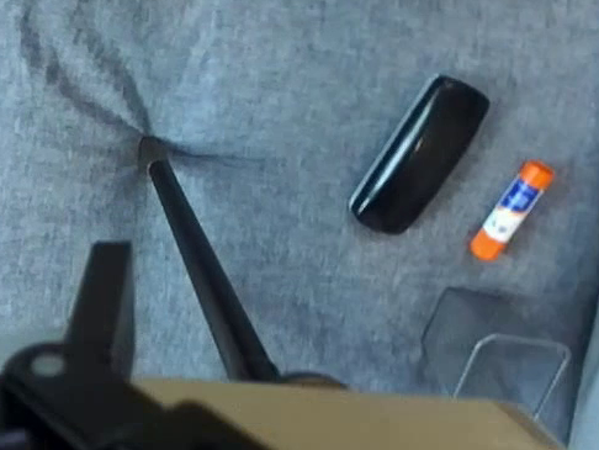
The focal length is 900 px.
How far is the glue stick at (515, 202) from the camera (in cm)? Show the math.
Real size ≈ 11.0 cm
Edges: (478, 258), (542, 164)
Apparent size = √((542 - 478)² + (258 - 164)²) = 114 px
Depth = focal length × real size / apparent size = 900 × 11.0 / 114 = 86.8 cm
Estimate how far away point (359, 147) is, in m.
0.846
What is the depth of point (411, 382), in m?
0.931
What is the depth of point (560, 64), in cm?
85.5
